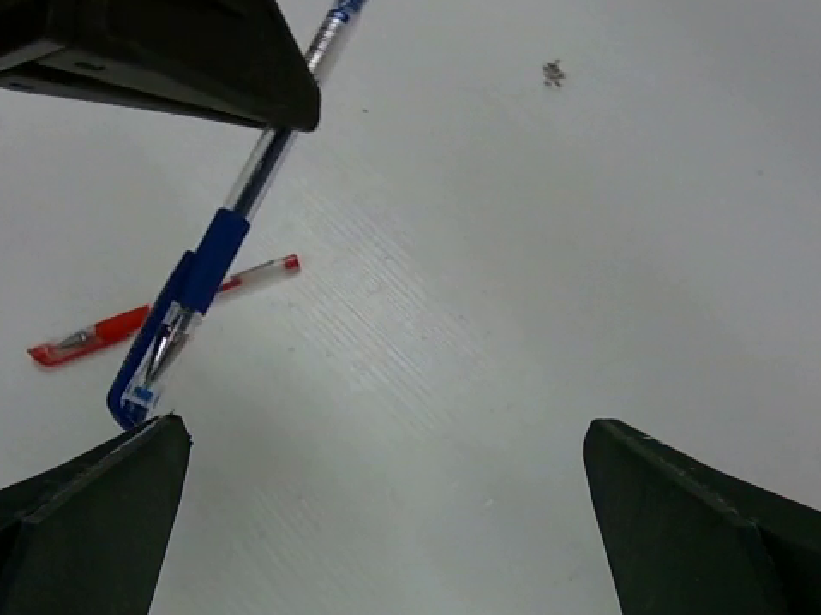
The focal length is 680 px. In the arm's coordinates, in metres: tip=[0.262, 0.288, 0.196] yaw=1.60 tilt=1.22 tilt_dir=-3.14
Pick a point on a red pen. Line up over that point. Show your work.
Red pen: at (107, 333)
Where the gripper would land: (364, 521)
Gap right in the picture: about -0.136 m
Gap up in the picture: about 0.095 m
Picture right, in the arm's axes = (cos(yaw), sin(yaw)) = (cos(1.60), sin(1.60)) = (-0.029, 1.000)
Picture up, in the arm's axes = (-sin(yaw), cos(yaw)) = (-1.000, -0.029)
Move = gap right * picture right + gap up * picture up = -0.136 * (-0.029, 1.000) + 0.095 * (-1.000, -0.029) = (-0.091, -0.139) m
New position = tip + move = (0.262, 0.288) + (-0.091, -0.139) = (0.171, 0.149) m
Distance to move = sqrt((-0.091)^2 + (-0.139)^2) = 0.166 m
Lined up already (within 0.02 m)? 0.166 >= 0.02, so no
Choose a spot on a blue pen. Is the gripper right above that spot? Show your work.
Blue pen: at (191, 288)
Where the gripper would land: (364, 521)
Gap right in the picture: about -0.050 m
Gap up in the picture: about 0.042 m
Picture right, in the arm's axes = (cos(yaw), sin(yaw)) = (cos(1.60), sin(1.60)) = (-0.029, 1.000)
Picture up, in the arm's axes = (-sin(yaw), cos(yaw)) = (-1.000, -0.029)
Move = gap right * picture right + gap up * picture up = -0.050 * (-0.029, 1.000) + 0.042 * (-1.000, -0.029) = (-0.041, -0.051) m
New position = tip + move = (0.262, 0.288) + (-0.041, -0.051) = (0.221, 0.237) m
Distance to move = sqrt((-0.041)^2 + (-0.051)^2) = 0.065 m
Lined up (within 0.02 m)? 0.065 >= 0.02, so no
